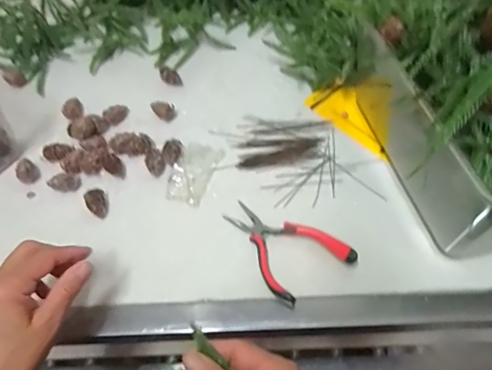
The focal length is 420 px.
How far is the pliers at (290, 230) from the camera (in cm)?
45.5
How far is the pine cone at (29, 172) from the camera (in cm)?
53.0
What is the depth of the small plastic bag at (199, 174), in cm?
52.9
